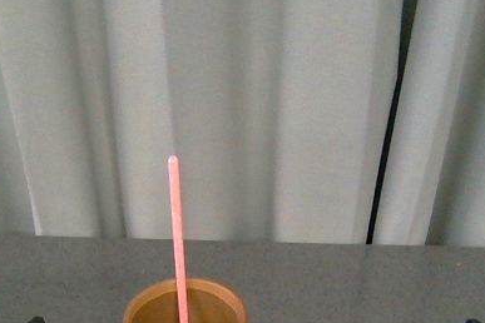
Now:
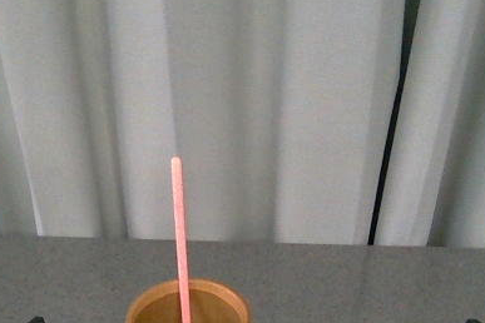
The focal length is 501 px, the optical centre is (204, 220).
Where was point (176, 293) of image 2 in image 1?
[173, 292]
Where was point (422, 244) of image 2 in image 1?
[421, 243]
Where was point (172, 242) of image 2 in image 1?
[170, 241]
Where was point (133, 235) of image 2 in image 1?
[131, 235]
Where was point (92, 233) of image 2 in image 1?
[90, 232]
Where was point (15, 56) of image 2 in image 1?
[13, 56]
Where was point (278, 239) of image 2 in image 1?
[277, 238]
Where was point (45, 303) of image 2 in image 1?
[43, 303]
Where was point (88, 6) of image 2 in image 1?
[85, 5]
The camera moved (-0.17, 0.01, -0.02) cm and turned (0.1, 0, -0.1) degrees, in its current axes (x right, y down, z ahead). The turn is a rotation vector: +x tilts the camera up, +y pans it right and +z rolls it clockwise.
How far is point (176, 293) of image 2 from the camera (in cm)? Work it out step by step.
In image 1: (173, 292)
Lens distortion: small
Without the rotation = (173, 292) rotated by (-0.1, 0, 0.1) degrees = (173, 293)
Disparity in x = 173 - 176 = -3 px, too small to triangulate
Depth ≈ 35.5 cm
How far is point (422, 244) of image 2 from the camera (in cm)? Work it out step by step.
In image 1: (421, 243)
Lens distortion: small
Without the rotation = (421, 243) rotated by (-0.1, 0, 0.1) degrees = (421, 244)
Disparity in x = 421 - 422 = -1 px, too small to triangulate
Depth ≈ 64.1 cm
